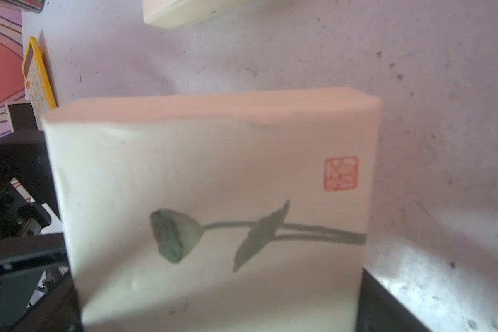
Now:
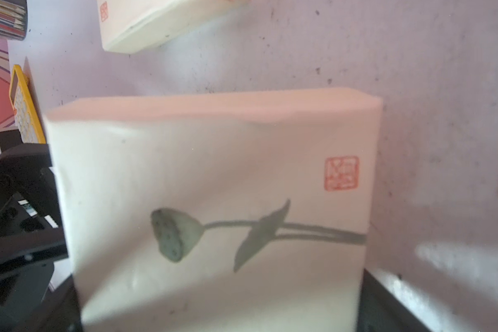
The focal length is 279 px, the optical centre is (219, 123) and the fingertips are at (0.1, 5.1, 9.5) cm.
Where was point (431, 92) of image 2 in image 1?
out of view
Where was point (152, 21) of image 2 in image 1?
out of view
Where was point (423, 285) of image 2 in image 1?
[479, 274]
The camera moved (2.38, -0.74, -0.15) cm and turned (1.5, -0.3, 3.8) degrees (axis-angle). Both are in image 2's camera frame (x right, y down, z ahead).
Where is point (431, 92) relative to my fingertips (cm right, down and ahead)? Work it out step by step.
In image 1: out of view, so can't triangulate
Depth ≈ 9.2 cm
Right of the camera = (x - centre x) × depth / focal length = (431 - 219) × 9.2 / 279 = 7.0 cm
Down from the camera = (y - centre y) × depth / focal length = (92 - 123) × 9.2 / 279 = -1.0 cm
From the fingertips = (right, down, depth) - fingertips = (7.0, -1.0, 9.2) - (0.1, 5.1, 9.5) = (6.9, -6.1, -0.3) cm
Would closing now pinch that exact spot? no
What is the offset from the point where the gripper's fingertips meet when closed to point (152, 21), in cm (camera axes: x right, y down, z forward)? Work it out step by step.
In image 1: out of view, so can't triangulate
Depth ≈ 14.1 cm
Right of the camera ≈ -3.4 cm
Down from the camera ≈ -4.8 cm
From the fingertips = (right, down, depth) - fingertips = (-3.4, -4.8, 14.1) - (0.1, 5.1, 9.5) = (-3.5, -9.9, 4.6) cm
Would closing now pinch that exact spot? no
